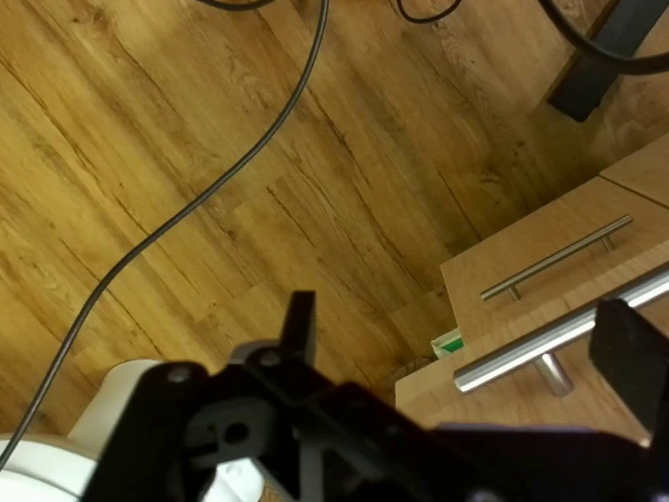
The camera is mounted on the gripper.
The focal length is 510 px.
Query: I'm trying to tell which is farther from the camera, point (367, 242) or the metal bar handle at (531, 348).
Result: point (367, 242)
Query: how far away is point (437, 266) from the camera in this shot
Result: 102.7cm
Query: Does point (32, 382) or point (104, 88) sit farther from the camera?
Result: point (32, 382)
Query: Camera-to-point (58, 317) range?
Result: 114.6cm
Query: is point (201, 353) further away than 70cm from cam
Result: yes
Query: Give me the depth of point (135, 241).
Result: 106.6cm
